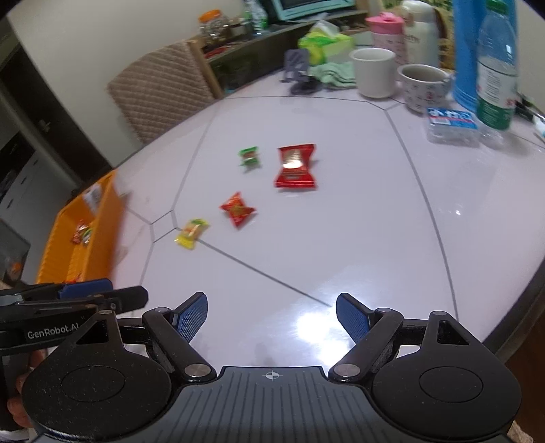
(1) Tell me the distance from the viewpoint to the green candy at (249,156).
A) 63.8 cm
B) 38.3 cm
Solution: B
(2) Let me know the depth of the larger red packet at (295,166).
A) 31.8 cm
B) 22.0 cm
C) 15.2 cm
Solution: A
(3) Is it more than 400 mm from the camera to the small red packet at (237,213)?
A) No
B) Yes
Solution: A
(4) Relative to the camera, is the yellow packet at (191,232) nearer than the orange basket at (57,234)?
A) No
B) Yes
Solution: B
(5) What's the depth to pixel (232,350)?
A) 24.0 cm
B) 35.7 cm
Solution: A
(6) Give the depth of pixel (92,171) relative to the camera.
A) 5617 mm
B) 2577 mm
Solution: B
